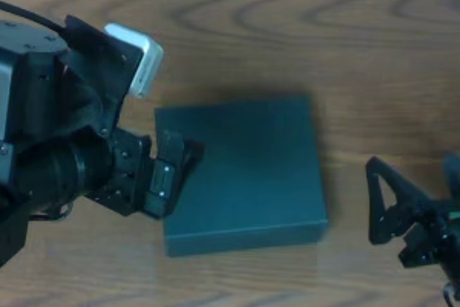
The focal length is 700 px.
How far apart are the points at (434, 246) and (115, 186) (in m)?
0.281
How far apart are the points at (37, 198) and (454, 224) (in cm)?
33.9
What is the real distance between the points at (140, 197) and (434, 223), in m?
0.247
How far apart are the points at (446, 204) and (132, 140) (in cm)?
27.3
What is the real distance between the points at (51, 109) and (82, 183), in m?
0.077
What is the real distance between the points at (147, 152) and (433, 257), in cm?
28.3
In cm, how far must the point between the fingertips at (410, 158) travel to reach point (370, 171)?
5.4
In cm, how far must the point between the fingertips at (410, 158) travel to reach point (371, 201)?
7.0
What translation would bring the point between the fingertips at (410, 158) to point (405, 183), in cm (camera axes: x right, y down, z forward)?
-2.3, 2.6, -7.2
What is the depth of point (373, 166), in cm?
64.2
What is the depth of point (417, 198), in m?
0.581
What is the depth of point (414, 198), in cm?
58.1
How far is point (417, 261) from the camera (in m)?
0.622
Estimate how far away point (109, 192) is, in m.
0.527
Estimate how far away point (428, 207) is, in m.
0.586
